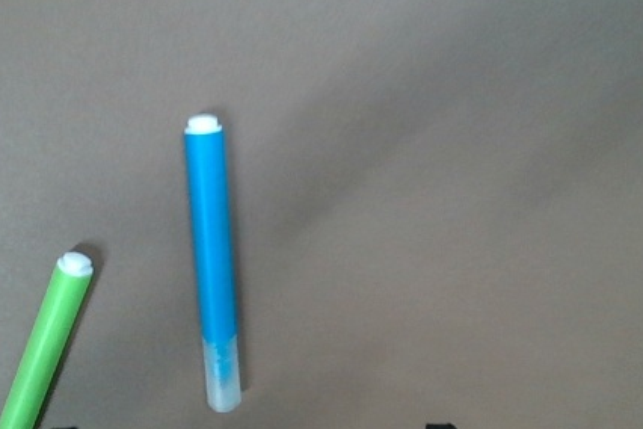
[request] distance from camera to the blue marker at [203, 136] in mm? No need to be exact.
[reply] ~229 mm
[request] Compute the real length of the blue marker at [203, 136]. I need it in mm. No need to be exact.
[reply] ~133 mm
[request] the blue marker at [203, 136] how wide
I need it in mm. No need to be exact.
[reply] ~16 mm
